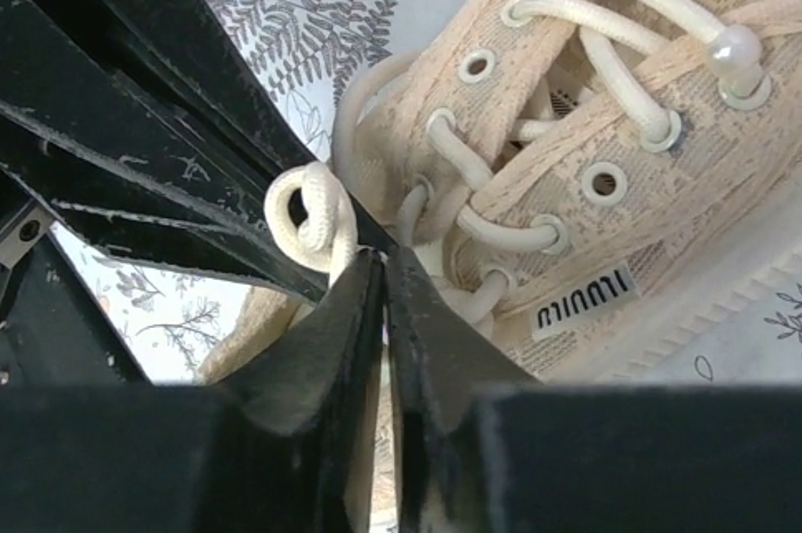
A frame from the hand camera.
Depth-wise, along the approach, the shoe at pixel column 768, row 7 lies in front of the fingers by 2.4 cm.
In the left-right direction, the shoe at pixel column 768, row 7 is displaced from the claw by 7.0 cm right.
